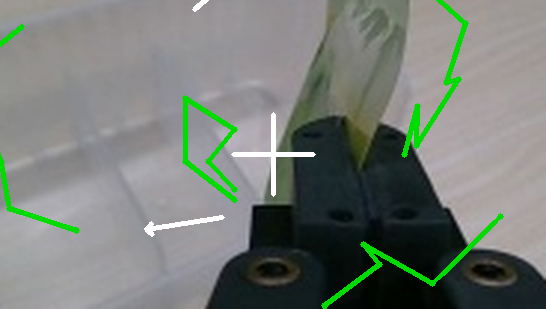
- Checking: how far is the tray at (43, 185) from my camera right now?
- Roughly 379 millimeters.
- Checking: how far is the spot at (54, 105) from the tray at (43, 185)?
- Just about 47 millimeters.
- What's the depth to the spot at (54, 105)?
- Estimated at 371 millimeters.
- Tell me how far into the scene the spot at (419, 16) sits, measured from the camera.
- 508 millimeters.
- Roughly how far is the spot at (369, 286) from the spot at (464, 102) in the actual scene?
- approx 388 millimeters
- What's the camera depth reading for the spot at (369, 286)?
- Maybe 87 millimeters.
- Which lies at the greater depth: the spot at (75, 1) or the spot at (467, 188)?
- The spot at (75, 1) is the more distant one.
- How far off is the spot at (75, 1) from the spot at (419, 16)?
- Roughly 263 millimeters in a straight line.
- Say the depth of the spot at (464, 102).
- It's 451 millimeters away.
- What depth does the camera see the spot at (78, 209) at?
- I'd estimate 371 millimeters.
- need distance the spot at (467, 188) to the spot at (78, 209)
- Around 236 millimeters, point to point.
